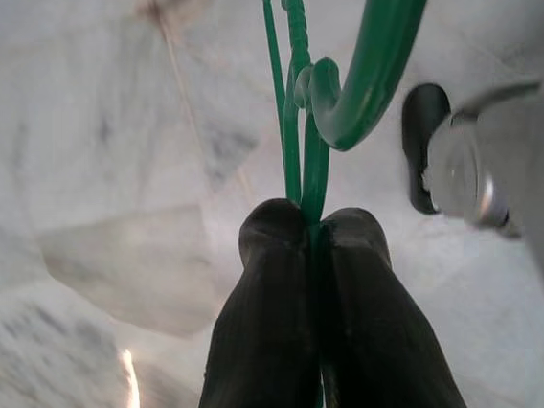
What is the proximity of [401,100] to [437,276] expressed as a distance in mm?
290

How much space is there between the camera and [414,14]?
0.06 m

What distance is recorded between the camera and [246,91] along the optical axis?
1.985 feet

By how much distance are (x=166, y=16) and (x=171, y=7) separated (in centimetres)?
1.7

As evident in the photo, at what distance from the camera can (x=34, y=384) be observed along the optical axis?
0.85m

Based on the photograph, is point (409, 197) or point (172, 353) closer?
point (409, 197)

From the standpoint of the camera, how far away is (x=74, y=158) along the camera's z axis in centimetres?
68.4

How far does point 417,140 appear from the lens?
0.55 m

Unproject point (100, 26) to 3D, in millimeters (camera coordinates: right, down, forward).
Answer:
(-270, -279, 620)

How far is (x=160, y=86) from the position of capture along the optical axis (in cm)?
62.7

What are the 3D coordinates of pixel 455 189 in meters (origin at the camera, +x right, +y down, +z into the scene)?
(0.172, -0.014, 0.360)

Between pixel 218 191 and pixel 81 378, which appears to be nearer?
pixel 218 191

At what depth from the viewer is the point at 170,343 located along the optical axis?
754mm

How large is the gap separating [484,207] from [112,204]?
1.968 ft

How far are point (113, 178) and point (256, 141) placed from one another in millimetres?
262

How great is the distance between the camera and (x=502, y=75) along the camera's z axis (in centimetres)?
54.1

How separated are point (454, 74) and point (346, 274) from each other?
0.58 metres

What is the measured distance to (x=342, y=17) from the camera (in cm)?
55.8

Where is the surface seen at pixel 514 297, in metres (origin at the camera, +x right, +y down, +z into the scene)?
(0.397, 0.153, 0.620)

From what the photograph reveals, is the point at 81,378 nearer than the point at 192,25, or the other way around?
the point at 192,25
